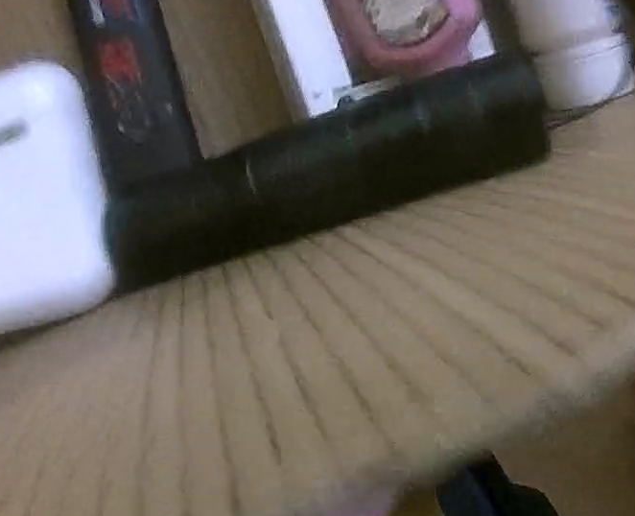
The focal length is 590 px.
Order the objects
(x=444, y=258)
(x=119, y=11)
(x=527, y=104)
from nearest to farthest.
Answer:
(x=444, y=258) < (x=527, y=104) < (x=119, y=11)

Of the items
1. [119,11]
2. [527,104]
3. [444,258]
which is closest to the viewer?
[444,258]

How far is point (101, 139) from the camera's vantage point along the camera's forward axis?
11.6 cm

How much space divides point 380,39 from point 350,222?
34mm

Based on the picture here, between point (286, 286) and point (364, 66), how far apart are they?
0.048 metres

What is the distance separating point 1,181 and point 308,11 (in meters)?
0.070

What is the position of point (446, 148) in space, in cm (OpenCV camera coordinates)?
(2.1, -1.8, 9.5)

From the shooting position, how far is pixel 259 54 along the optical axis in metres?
0.124

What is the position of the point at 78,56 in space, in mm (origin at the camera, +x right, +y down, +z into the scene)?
(-53, -46, 120)

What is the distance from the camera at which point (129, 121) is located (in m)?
0.117

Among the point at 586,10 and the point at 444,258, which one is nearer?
the point at 444,258

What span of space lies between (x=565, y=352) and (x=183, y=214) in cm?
8.1

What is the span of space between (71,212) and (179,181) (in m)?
0.024

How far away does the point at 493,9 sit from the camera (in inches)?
5.01

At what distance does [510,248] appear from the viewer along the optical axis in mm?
63

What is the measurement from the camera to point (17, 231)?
109 millimetres

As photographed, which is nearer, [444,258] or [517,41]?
[444,258]

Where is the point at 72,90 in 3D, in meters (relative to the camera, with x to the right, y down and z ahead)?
(-0.051, -0.036, 0.113)

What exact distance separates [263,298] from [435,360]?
3.8cm

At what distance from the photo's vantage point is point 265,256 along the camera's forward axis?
4.13 inches

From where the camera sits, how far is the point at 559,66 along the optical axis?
4.75 inches

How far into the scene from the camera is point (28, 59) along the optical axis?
0.118m

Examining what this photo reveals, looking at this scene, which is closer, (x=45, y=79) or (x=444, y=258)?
(x=444, y=258)
